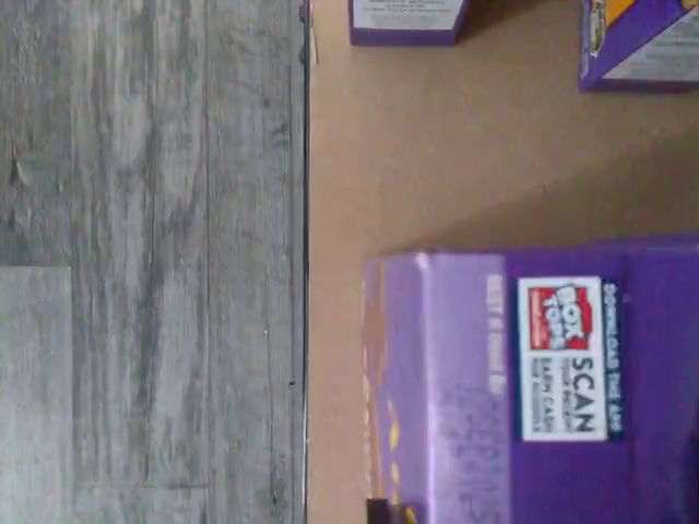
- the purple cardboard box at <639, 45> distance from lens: 9.4 in
